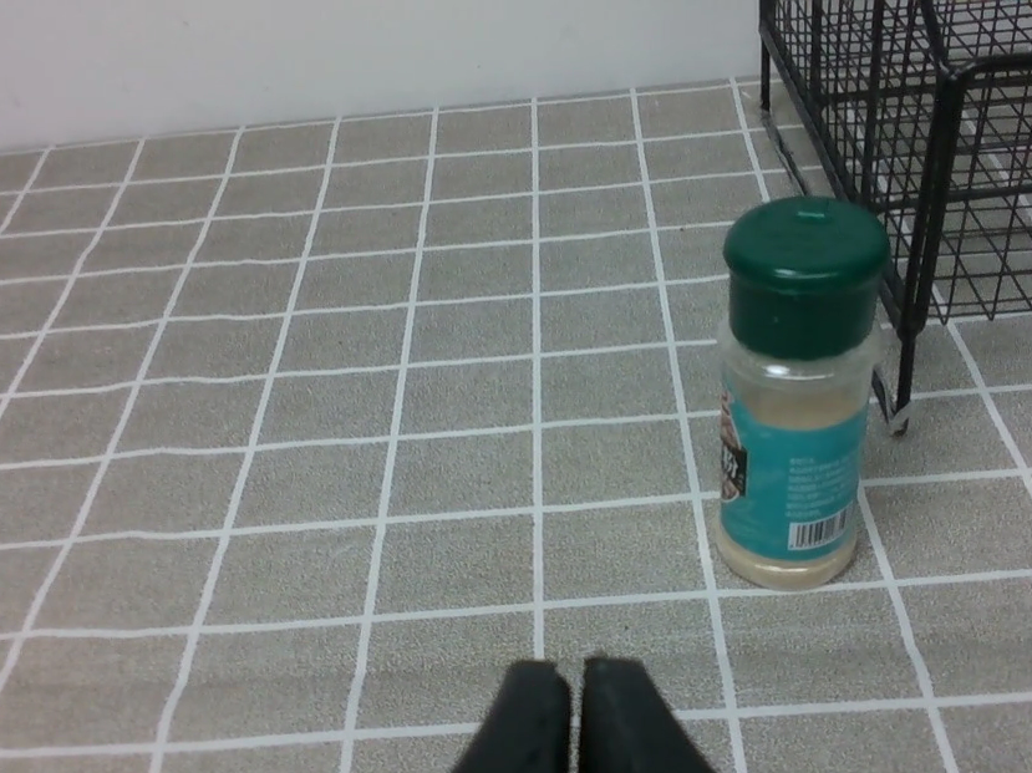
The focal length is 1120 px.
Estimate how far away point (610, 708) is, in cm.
10.1
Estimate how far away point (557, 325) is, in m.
0.42
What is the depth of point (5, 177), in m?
0.55
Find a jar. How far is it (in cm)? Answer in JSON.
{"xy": [798, 398], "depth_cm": 26.8}
